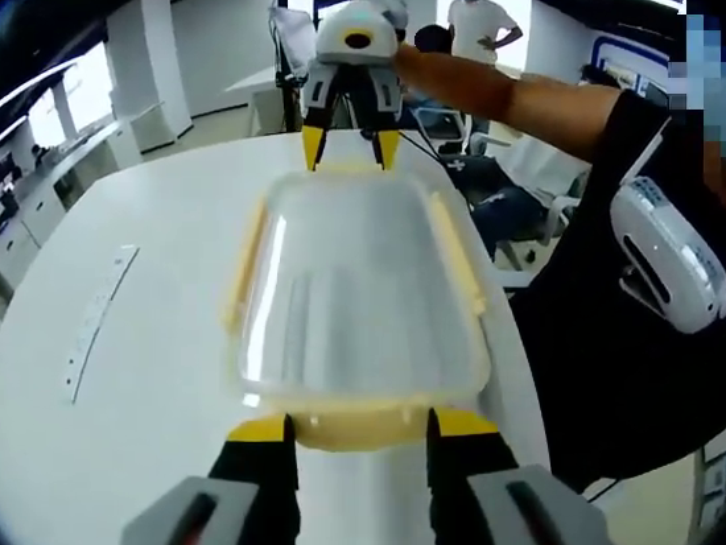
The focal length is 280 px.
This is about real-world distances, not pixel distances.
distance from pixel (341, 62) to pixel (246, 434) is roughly 30.7 centimetres
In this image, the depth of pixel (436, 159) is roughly 56.1 centimetres.
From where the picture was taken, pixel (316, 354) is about 22.0 centimetres away.
